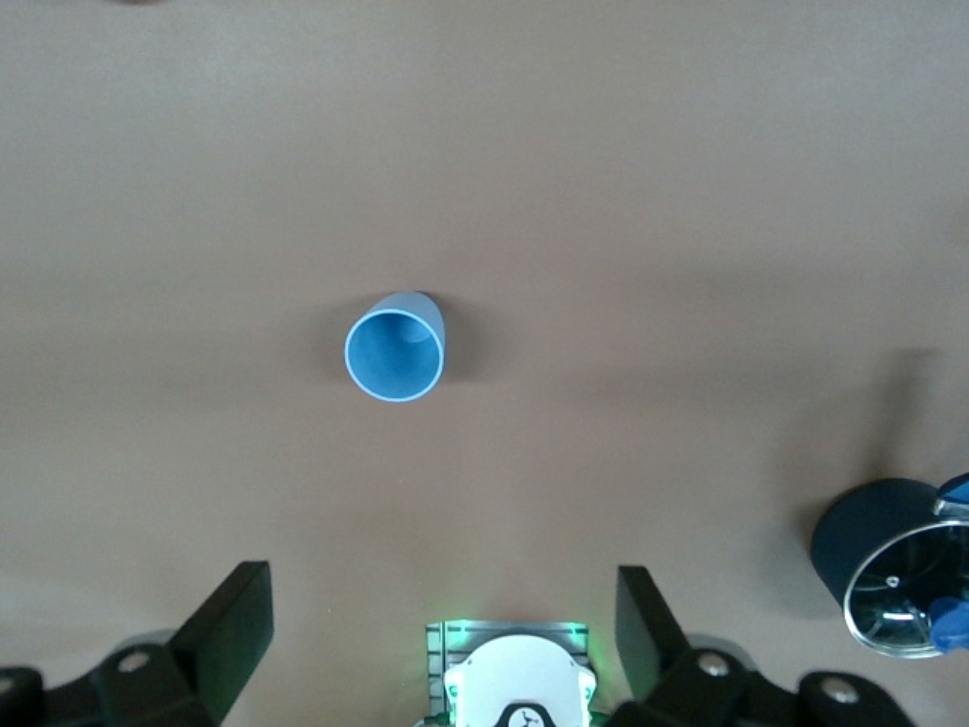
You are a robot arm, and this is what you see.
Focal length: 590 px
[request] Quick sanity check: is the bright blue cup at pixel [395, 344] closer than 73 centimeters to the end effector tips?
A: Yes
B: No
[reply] A
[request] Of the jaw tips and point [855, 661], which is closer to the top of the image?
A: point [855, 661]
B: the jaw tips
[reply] B
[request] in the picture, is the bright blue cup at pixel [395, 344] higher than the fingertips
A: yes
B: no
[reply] A
